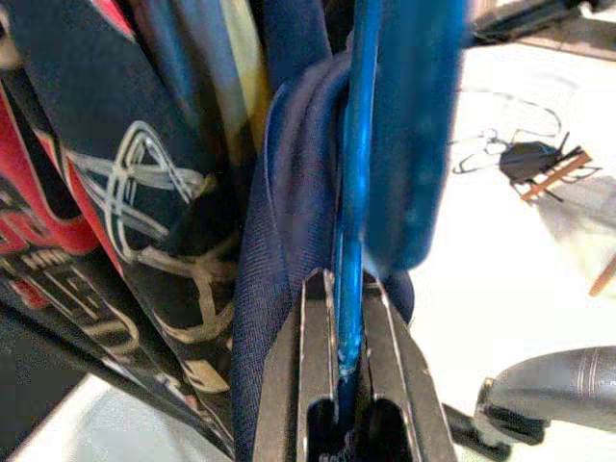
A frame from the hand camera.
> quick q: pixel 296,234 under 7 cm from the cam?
no
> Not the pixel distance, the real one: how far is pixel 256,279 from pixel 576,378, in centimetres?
Close to 47.5 cm.
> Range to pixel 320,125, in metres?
That's 0.125 m.
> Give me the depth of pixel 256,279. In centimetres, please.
About 11.5 cm from the camera.
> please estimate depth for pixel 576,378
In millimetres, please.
The camera is 435 mm from pixel 576,378.
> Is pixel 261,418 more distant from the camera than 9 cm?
no
